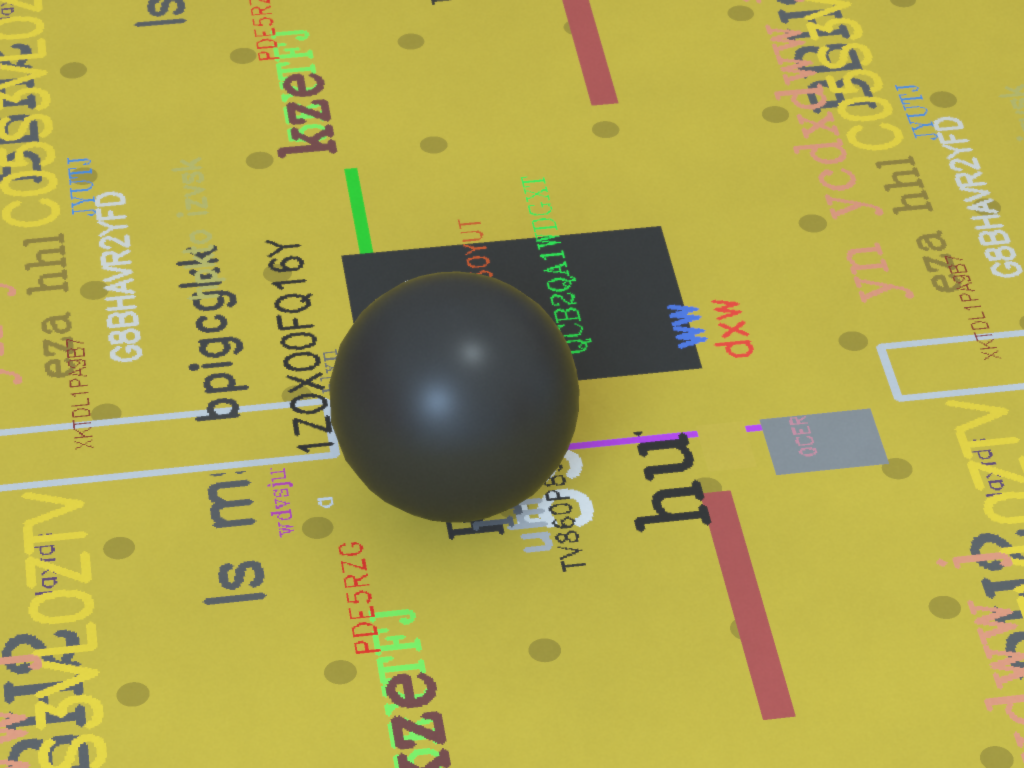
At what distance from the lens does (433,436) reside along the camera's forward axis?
558 millimetres

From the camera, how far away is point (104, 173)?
2.153ft

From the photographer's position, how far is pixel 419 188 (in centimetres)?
65.4

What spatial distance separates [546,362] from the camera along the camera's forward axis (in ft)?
1.852

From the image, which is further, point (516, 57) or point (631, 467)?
point (516, 57)

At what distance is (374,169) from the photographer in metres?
0.658

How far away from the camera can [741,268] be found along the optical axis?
63.7 cm

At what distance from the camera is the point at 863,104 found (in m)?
0.674

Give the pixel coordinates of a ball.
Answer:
[454,397]

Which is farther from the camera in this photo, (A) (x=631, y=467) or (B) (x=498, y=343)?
(A) (x=631, y=467)

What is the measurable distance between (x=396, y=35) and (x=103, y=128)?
65mm

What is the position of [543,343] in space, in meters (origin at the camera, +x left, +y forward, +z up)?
(-0.005, 0.566, 0.007)

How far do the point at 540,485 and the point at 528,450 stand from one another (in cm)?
1.3

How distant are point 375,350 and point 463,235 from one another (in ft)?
0.279

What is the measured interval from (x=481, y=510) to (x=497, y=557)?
1.3 cm

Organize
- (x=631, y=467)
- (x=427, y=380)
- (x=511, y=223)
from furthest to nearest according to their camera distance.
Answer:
1. (x=511, y=223)
2. (x=631, y=467)
3. (x=427, y=380)

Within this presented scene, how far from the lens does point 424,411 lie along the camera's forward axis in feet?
1.828

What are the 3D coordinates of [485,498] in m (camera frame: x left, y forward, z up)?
(0.004, 0.566, -0.019)
